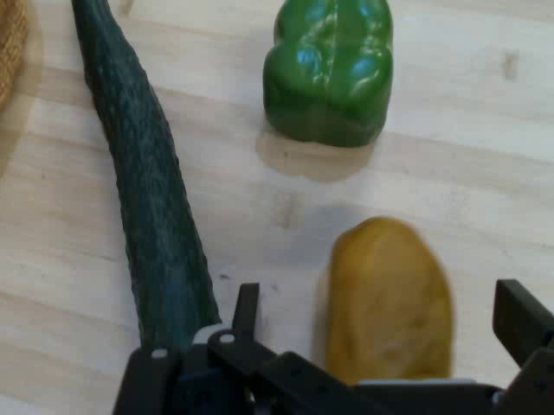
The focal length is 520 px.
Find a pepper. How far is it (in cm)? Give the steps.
Pixel: (327, 67)
Edges: (263, 73), (392, 73)
Apparent size = 392 - 263 = 129 px
Real size: about 5.9 cm
Distance = focal length * real size / apparent size = 520 * 5.9 / 129 = 23.8 cm
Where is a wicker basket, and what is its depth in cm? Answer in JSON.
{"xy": [14, 23], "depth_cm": 29.2}
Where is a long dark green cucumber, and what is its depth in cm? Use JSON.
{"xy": [168, 265], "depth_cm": 24.3}
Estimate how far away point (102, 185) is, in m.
0.30
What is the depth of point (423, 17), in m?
0.33
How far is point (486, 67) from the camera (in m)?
0.31
